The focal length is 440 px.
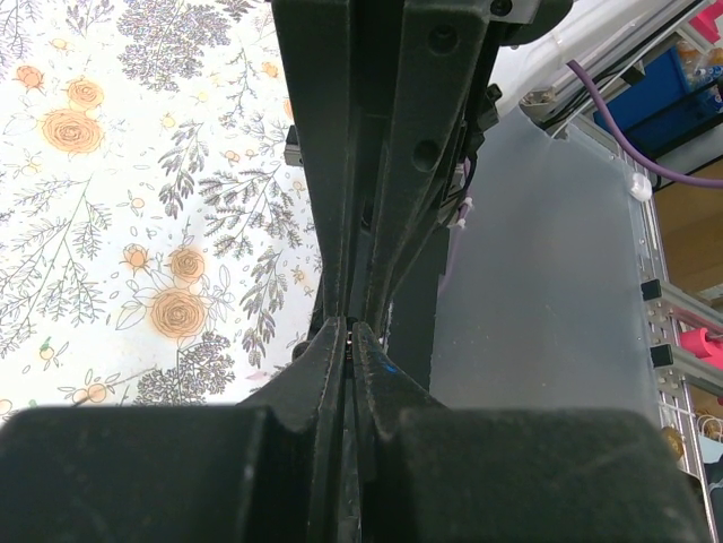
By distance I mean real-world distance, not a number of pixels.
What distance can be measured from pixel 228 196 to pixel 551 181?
49.7cm

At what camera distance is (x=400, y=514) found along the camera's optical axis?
3.5 centimetres

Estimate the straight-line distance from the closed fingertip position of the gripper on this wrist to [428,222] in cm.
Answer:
6.9

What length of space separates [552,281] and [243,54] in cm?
46.6

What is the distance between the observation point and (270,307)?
0.382 metres

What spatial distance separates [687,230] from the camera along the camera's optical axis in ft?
6.142

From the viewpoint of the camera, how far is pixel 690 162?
206.4 centimetres

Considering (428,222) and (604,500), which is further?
(428,222)

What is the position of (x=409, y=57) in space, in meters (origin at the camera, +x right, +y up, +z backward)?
(0.015, 0.058, -0.117)

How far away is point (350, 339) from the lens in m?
0.124

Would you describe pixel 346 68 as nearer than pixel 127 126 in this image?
Yes

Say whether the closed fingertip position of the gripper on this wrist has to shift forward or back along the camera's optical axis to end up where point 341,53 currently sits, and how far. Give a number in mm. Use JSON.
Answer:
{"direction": "back", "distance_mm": 29}

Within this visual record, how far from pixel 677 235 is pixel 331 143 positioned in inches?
89.14

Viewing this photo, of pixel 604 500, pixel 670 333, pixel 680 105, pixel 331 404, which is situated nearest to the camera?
pixel 604 500

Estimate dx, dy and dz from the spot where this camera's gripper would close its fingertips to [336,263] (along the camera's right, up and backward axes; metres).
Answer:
(-0.004, 0.022, -0.003)

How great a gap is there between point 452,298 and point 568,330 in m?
0.189

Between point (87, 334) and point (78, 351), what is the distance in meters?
0.013

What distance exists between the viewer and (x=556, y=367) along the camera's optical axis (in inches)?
20.82

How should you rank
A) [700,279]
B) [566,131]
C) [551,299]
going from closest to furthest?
[551,299] < [566,131] < [700,279]

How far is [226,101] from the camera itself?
1.434 ft

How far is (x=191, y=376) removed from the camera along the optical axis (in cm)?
33.3

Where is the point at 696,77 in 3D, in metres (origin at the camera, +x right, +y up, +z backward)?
(1.561, 0.898, -1.990)

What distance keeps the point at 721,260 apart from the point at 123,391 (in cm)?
213.8

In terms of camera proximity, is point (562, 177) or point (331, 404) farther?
point (562, 177)

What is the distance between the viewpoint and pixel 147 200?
36.4 cm

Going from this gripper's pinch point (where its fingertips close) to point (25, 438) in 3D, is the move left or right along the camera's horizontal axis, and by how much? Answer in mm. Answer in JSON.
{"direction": "left", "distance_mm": 23}

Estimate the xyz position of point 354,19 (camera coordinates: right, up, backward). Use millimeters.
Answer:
(0, 70, -120)
